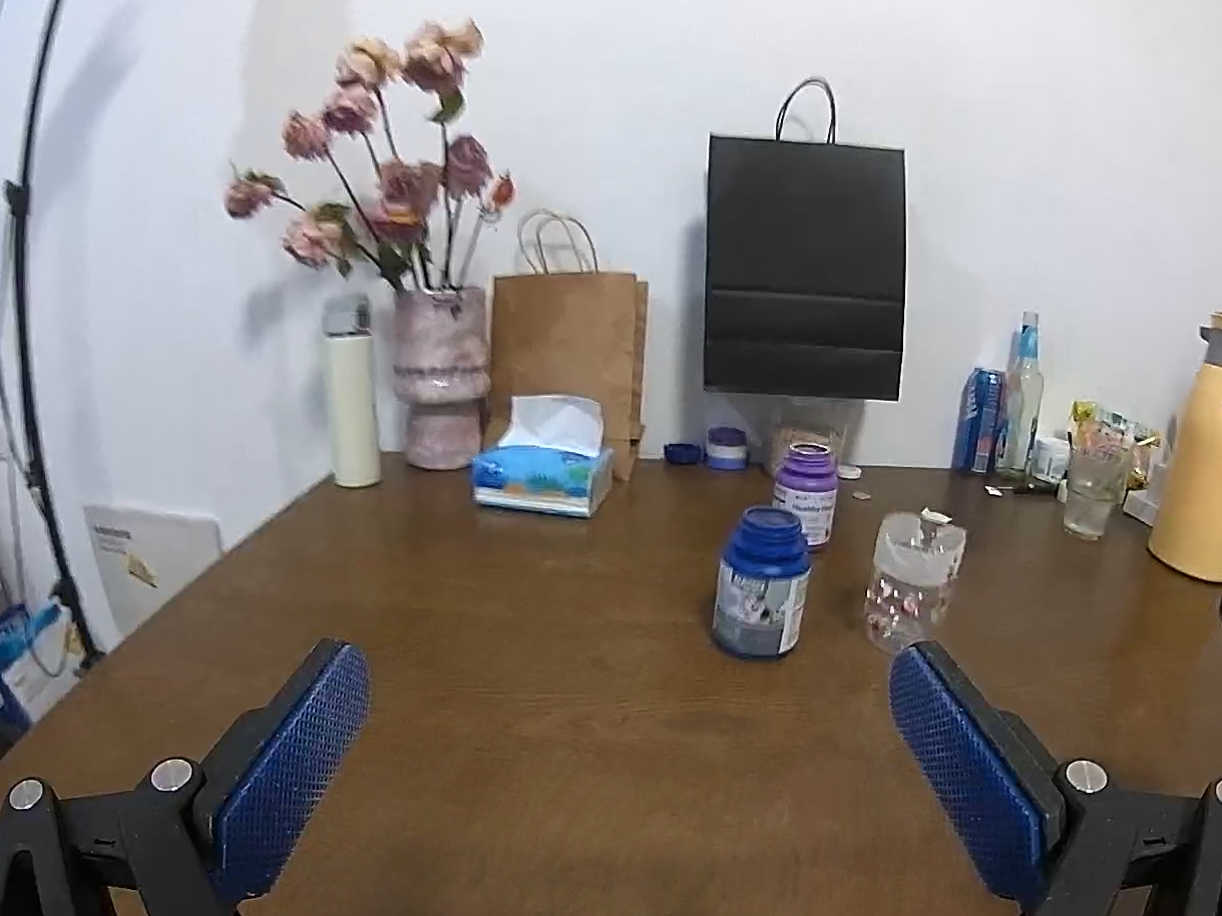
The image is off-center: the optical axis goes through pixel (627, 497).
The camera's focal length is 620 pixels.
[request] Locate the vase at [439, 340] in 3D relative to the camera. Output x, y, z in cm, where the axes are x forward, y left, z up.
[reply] (73.0, 23.2, 15.4)
